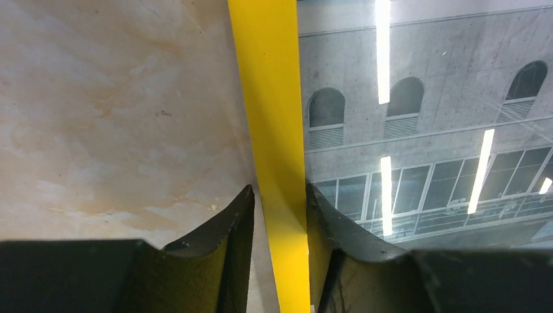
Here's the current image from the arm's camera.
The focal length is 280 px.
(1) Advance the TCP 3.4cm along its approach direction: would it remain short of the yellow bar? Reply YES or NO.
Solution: NO
